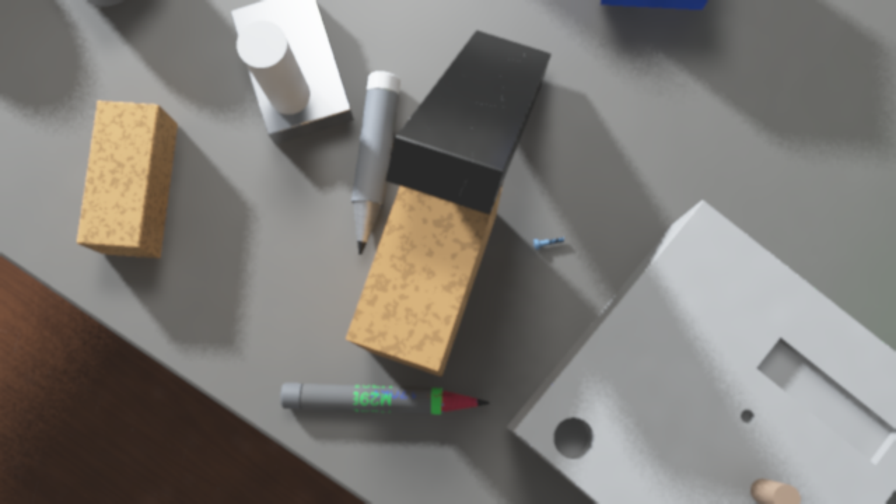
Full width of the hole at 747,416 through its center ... 6mm
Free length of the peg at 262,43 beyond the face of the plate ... 67mm
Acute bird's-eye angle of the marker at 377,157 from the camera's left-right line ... 83 deg
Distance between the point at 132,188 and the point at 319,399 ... 147mm
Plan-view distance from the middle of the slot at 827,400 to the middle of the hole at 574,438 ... 119mm
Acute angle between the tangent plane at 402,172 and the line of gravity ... 50 deg
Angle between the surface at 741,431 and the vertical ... 90 deg
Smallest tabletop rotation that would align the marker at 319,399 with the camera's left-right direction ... 2 deg
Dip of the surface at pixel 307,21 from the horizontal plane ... 0 deg
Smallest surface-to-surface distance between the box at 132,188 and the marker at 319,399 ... 100mm
